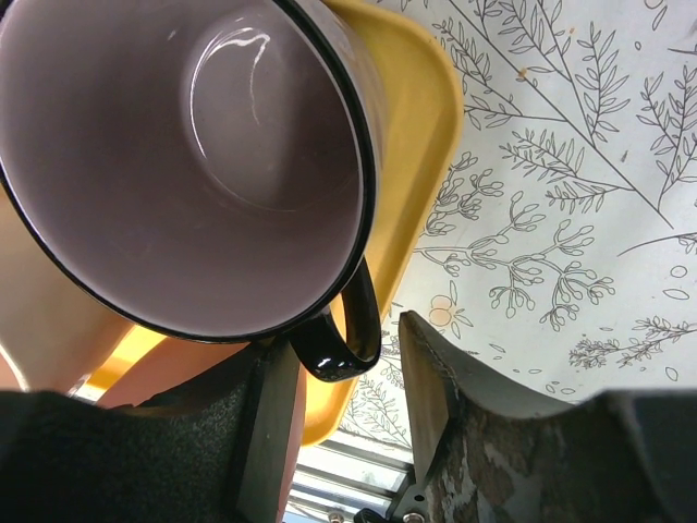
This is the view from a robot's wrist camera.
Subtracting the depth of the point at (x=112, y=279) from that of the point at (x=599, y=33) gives 1.2 inches.
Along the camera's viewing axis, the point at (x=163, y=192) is 5.6 inches out.
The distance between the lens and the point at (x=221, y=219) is 6.1 inches.
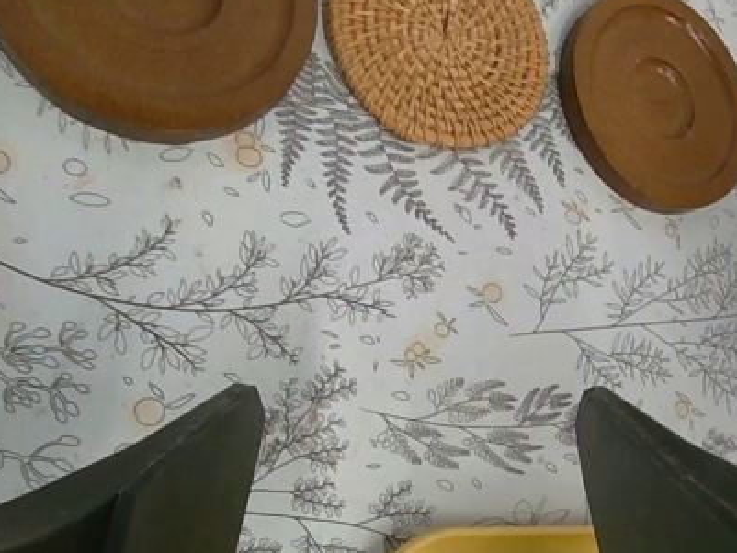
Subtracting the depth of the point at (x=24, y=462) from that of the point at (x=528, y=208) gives 3.3 inches.
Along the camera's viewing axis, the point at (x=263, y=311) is 9.7 inches out.
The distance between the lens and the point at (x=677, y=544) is 3.4 inches.
